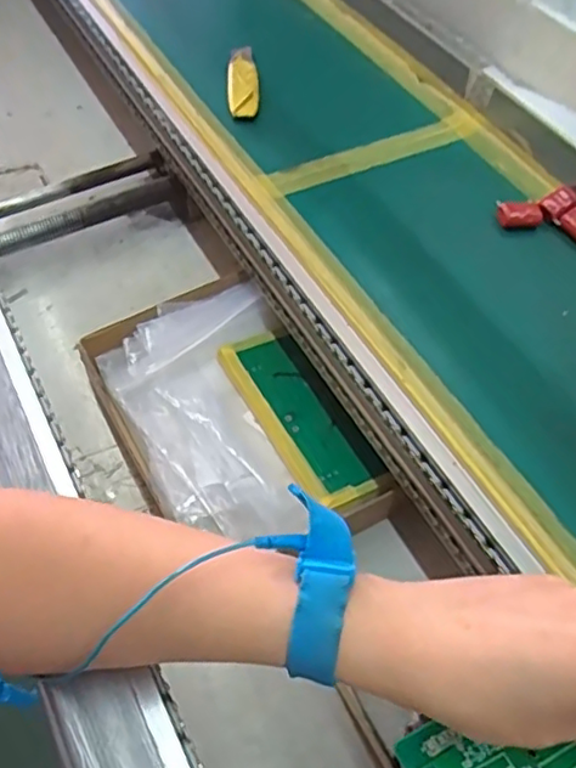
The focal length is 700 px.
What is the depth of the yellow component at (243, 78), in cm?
56.1
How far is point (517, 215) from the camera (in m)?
0.466
